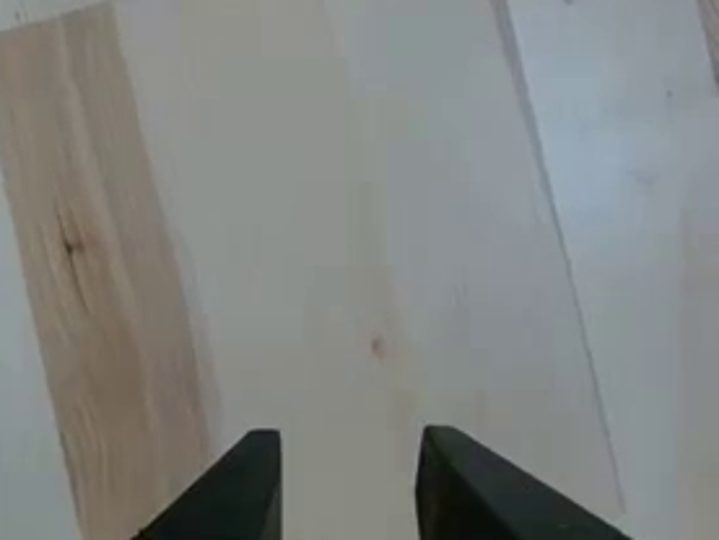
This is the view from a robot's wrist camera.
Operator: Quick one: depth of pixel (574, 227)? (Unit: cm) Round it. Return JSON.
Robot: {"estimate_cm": 21}
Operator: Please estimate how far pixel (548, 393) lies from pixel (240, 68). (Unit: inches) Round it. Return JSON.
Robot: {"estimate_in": 4}
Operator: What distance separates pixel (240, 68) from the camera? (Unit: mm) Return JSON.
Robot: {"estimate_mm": 215}
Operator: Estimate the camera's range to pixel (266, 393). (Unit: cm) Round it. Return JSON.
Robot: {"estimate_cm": 21}
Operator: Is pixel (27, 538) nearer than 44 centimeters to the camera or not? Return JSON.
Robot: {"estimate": true}
